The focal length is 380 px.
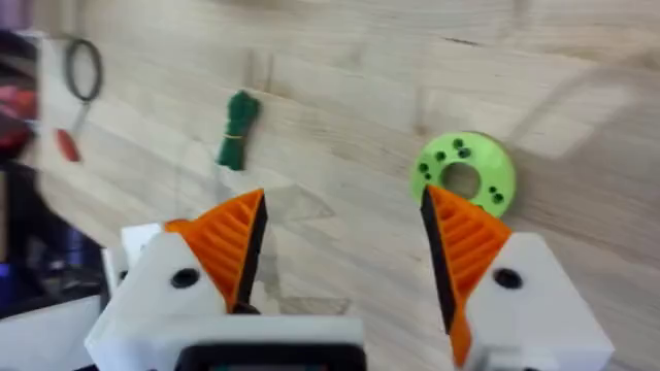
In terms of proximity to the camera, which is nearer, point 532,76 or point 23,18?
point 532,76

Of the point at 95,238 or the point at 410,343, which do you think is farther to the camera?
the point at 95,238

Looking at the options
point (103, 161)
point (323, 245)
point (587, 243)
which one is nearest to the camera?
point (587, 243)

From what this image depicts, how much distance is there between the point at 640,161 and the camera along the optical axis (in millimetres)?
284

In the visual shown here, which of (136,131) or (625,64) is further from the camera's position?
(136,131)

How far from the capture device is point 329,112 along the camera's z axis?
1.369 feet

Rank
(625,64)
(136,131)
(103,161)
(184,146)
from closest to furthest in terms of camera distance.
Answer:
(625,64) → (184,146) → (136,131) → (103,161)

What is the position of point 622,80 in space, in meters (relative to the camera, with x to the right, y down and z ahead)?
(0.215, -0.074, 0.282)

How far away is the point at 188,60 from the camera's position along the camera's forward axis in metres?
0.523

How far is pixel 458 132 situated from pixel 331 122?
5.43 inches

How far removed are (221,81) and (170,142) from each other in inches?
5.48

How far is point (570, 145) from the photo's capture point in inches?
12.00

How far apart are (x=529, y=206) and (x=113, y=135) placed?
63.3 centimetres

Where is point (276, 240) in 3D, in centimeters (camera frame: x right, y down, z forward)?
(-7.4, 7.8, 48.3)

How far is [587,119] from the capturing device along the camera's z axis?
29.7 cm

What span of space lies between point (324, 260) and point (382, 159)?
14.4 centimetres

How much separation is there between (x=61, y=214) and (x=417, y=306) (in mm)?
749

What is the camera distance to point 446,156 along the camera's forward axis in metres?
0.339

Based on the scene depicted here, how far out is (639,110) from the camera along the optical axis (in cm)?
27.9

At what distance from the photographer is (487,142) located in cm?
31.9

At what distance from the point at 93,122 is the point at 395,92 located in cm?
56.9

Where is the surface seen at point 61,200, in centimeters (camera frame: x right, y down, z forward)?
(-55.3, 4.1, 76.3)

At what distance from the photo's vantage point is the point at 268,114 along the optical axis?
0.462 metres
